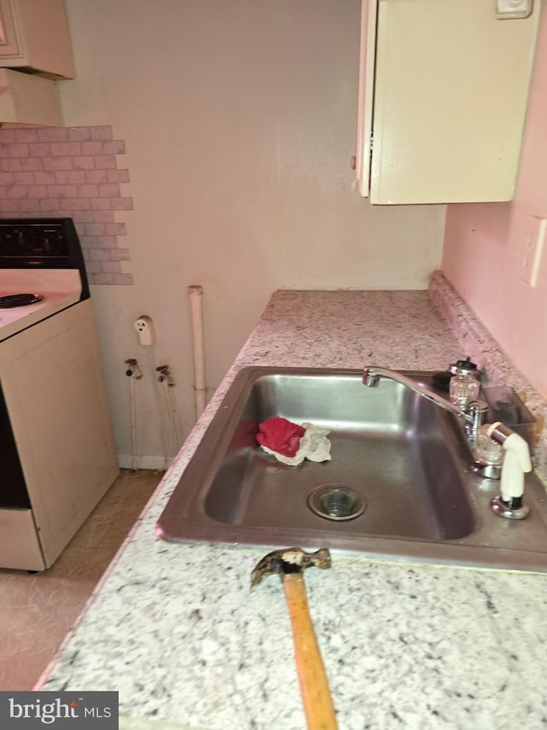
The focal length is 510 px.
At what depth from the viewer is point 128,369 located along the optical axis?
2.48 meters

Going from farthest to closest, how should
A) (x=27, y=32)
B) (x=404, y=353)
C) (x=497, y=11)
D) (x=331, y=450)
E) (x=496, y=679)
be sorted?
(x=27, y=32), (x=404, y=353), (x=331, y=450), (x=497, y=11), (x=496, y=679)

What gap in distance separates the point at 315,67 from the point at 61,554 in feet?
7.16

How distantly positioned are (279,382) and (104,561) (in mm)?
1293

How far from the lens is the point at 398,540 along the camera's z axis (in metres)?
0.70

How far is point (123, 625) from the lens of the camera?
0.58 meters

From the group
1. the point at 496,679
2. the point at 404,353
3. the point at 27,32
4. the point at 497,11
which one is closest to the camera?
the point at 496,679

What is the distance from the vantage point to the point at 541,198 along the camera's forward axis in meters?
0.94

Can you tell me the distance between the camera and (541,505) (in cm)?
76

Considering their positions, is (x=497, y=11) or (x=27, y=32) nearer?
(x=497, y=11)

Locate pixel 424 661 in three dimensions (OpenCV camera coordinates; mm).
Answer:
(160, 313, 535)

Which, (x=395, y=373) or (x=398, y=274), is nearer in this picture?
(x=395, y=373)

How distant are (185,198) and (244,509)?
154 centimetres

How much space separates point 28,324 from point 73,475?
71 cm

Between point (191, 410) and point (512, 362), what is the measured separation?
1726 millimetres

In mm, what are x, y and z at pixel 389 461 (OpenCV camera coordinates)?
(269, 224, 1172)

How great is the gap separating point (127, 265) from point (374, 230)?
1.10m

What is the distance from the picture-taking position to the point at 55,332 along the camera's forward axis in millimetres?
2025

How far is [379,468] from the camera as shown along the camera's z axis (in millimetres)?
1145

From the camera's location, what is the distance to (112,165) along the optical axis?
2.14 m

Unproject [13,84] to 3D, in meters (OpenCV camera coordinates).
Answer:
(-0.92, -0.99, 1.79)

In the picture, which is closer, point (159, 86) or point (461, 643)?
point (461, 643)

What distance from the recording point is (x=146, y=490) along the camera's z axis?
2.51 meters
